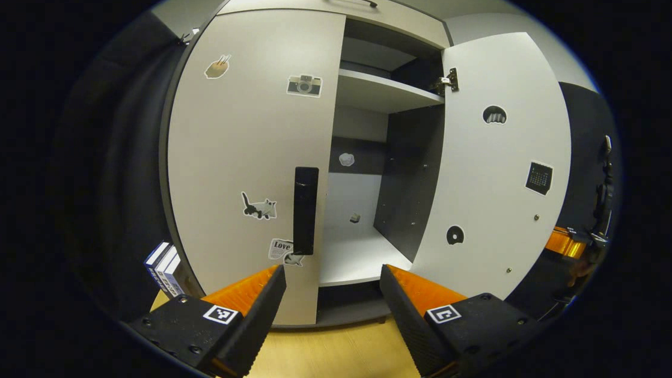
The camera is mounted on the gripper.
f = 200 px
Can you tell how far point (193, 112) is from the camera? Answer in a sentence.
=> Looking through the camera, point (193, 112) is about 19.8 centimetres away.
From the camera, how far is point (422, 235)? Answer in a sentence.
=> The z-distance from the camera to point (422, 235) is 41.8 centimetres.
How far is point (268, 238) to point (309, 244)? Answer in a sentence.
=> The segment joining point (268, 238) and point (309, 244) has a length of 7.0 centimetres.
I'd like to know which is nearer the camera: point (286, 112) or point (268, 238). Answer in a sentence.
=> Of point (286, 112) and point (268, 238), nearest the camera position is point (286, 112).
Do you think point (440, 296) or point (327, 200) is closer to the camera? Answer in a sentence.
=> Of point (440, 296) and point (327, 200), the camera is closer to point (440, 296).
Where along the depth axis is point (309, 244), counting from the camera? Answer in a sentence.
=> The scene depth at point (309, 244) is 26.6 centimetres.
